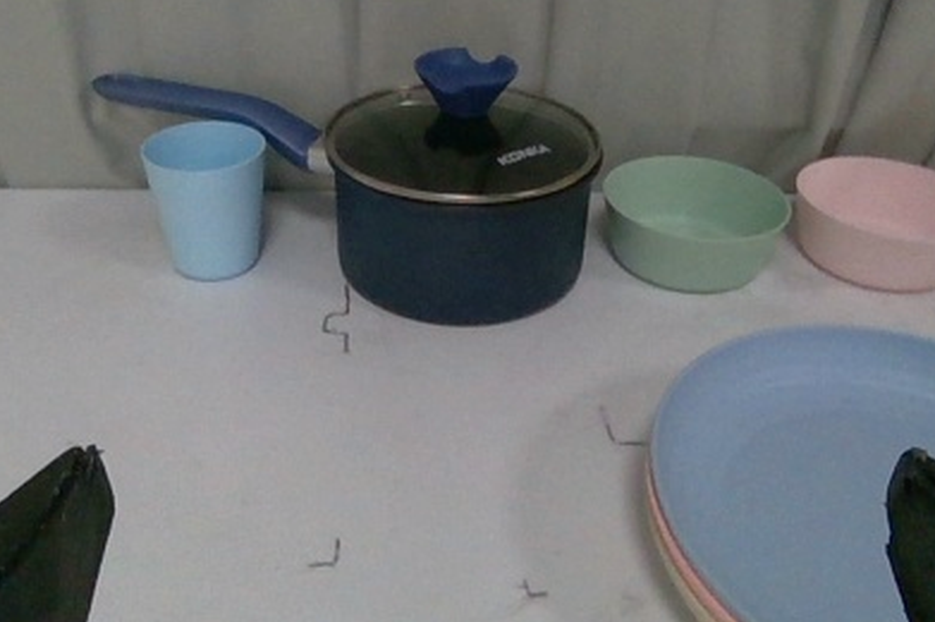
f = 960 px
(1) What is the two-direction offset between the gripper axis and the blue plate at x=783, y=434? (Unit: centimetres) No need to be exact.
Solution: The gripper should go 19 cm right and 24 cm down.
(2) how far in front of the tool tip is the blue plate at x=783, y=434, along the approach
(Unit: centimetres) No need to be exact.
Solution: 29 cm in the pointing direction.
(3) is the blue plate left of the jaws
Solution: no
